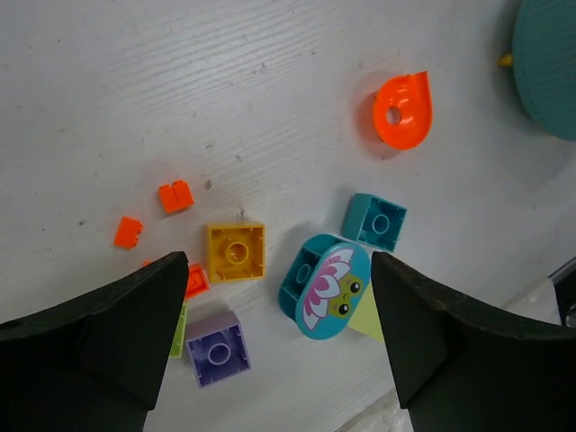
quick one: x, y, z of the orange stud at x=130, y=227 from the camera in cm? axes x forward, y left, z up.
(19.1, 8.7, -0.3)
